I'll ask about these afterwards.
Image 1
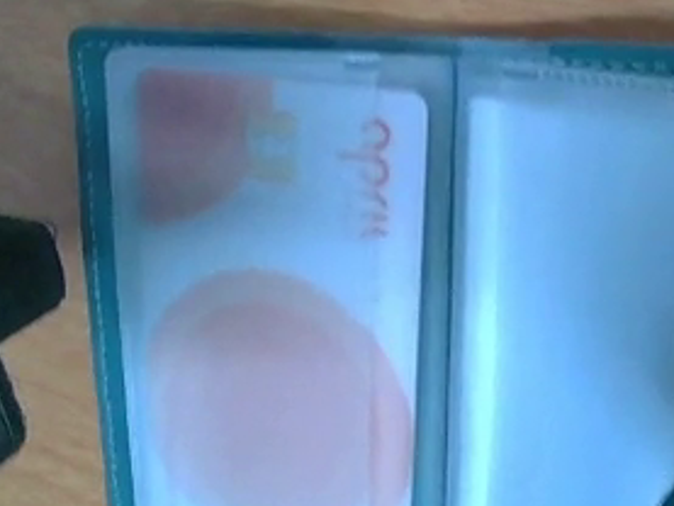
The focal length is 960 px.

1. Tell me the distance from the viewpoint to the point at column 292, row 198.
16 centimeters
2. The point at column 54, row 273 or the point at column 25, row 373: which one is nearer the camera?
The point at column 54, row 273
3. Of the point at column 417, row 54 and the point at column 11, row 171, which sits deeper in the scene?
The point at column 11, row 171
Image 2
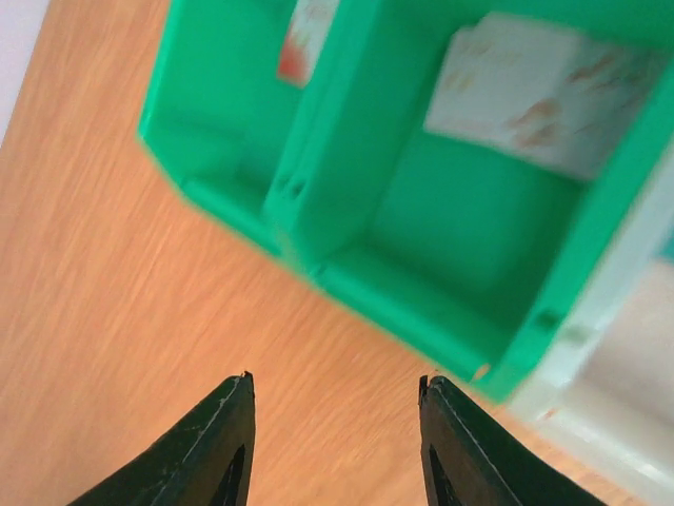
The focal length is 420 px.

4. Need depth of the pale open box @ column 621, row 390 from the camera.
19 centimeters
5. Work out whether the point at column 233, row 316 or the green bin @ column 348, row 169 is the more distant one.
The point at column 233, row 316
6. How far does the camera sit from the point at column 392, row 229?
24 centimeters
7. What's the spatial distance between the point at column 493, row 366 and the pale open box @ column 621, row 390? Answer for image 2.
7 centimeters
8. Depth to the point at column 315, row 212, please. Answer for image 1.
16 centimeters
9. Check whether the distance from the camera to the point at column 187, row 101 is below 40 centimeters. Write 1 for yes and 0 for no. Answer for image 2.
1
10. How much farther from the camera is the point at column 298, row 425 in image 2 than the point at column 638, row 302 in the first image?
17 centimeters
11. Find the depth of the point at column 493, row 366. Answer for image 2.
18 centimeters
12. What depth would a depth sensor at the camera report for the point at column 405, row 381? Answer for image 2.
25 centimeters
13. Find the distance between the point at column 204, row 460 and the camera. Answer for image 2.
7 centimeters
